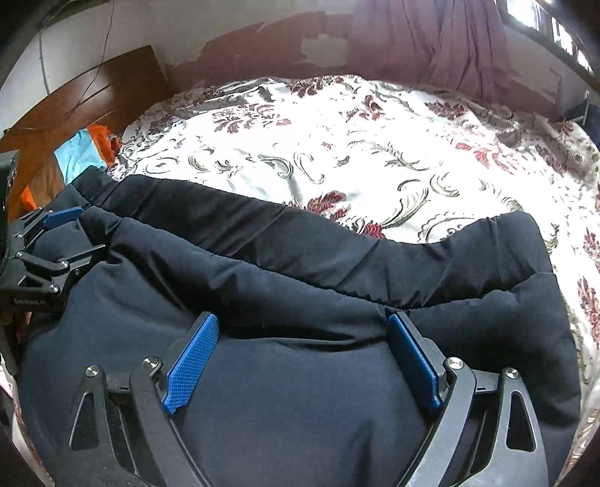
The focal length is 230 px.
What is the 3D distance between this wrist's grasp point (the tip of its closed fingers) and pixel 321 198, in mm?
209

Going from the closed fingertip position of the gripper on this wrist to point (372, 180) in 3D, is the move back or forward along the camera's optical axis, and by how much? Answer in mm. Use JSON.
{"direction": "forward", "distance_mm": 137}

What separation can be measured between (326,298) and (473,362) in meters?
0.085

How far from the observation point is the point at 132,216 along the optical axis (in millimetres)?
153

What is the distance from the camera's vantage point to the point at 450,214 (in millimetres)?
180

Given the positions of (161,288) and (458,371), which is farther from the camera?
(161,288)

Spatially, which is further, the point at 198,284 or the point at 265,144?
the point at 265,144

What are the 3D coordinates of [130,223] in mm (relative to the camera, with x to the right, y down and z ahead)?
(-126, -23, 135)

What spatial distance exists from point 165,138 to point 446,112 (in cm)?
73.0

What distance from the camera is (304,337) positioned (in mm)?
108

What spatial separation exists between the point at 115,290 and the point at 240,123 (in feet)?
1.239

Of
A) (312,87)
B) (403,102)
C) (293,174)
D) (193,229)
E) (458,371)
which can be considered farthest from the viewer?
(312,87)

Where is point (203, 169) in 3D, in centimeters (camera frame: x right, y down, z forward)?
(-14.5, -12.6, 30.3)

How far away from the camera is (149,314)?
0.351 ft

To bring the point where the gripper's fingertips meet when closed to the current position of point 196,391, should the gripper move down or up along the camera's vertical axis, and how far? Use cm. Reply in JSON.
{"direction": "down", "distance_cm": 2.0}

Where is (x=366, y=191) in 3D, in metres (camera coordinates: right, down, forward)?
(0.078, -0.076, 0.265)

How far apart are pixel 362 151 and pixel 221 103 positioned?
67.0cm

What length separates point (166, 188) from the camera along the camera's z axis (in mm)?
152

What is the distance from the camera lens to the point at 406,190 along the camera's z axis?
0.742 feet

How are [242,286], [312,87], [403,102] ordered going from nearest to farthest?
[242,286] → [403,102] → [312,87]

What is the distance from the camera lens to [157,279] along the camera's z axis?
118 millimetres

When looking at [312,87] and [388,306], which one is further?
[312,87]

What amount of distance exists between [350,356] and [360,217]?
0.178m

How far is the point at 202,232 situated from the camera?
0.143m

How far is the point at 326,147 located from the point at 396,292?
329mm

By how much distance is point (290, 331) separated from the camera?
0.109 metres

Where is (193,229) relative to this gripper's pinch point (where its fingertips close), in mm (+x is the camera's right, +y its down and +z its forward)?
(-75, -53, 15)
